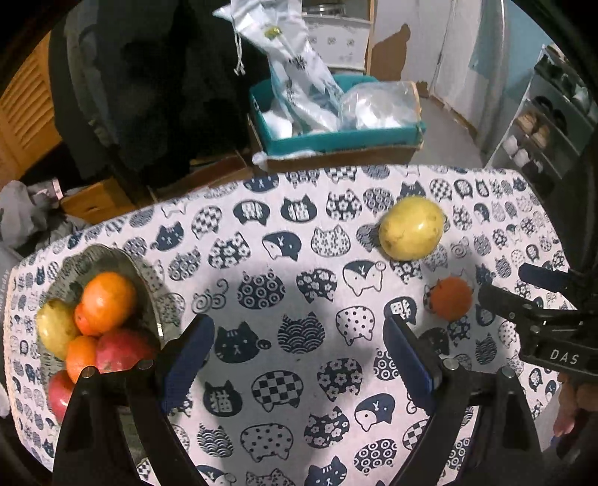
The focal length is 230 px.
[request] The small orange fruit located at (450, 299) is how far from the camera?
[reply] Around 18.1 cm.
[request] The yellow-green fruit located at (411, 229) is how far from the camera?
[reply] Around 19.0 cm.
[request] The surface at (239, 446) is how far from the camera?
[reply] Around 13.3 cm.
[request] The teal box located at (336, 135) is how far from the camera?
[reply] Around 35.8 cm.
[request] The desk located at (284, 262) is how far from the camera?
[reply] Around 21.4 cm.
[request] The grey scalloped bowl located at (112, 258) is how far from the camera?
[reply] Around 19.4 cm.
